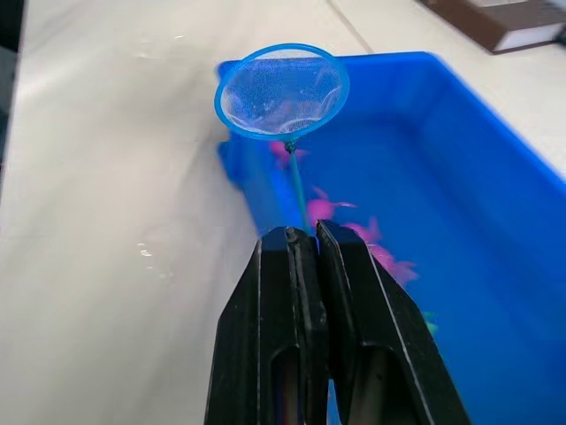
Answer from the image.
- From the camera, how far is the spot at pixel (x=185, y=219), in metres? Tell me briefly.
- Approximately 0.265 m.
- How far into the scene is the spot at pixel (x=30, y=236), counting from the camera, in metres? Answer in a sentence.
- The camera is 0.237 m from the spot at pixel (x=30, y=236).
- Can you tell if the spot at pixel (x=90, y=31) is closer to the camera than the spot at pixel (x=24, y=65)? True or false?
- False.
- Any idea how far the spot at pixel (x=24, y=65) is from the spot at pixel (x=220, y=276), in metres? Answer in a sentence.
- The distance is about 0.304 m.
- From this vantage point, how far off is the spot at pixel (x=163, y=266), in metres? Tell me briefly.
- 0.239 m from the camera.
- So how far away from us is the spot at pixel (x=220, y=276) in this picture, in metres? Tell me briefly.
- Around 0.242 m.
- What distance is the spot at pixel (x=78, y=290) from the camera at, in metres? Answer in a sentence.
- That's 0.221 m.
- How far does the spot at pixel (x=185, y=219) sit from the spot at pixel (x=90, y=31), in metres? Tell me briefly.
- ~0.292 m
